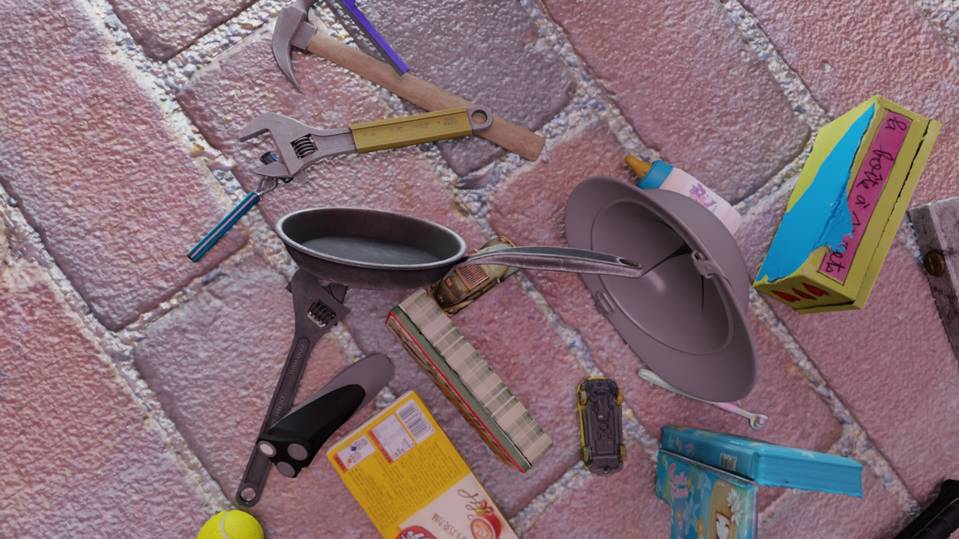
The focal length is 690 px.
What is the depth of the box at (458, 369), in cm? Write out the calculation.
Edge pixels: (401, 301), (535, 462)
Physical size ≈ 21.3 cm
Size in the image = √((535 - 401)² + (462 - 301)²) = 209 px
Distance from the camera = focal length · physical size / size in the image = 690 · 21.3 / 209 = 70.3 cm
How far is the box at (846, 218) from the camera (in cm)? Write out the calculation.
Edge pixels: (891, 100), (799, 312)
Physical size ≈ 25.4 cm
Size in the image = √((891 - 799)² + (312 - 100)²) = 231 px
Distance from the camera = focal length · physical size / size in the image = 690 · 25.4 / 231 = 75.9 cm
